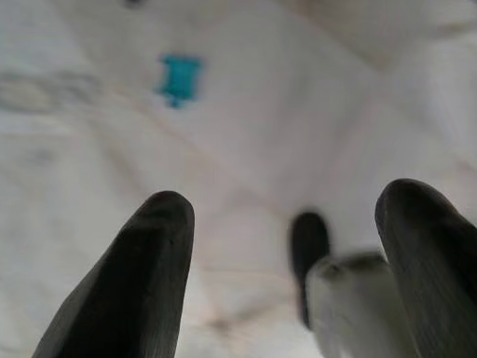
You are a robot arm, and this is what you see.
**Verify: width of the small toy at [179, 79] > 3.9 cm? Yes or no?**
yes

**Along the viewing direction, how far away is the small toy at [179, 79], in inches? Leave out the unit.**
24.9

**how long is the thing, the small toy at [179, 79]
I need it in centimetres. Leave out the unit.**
9.2

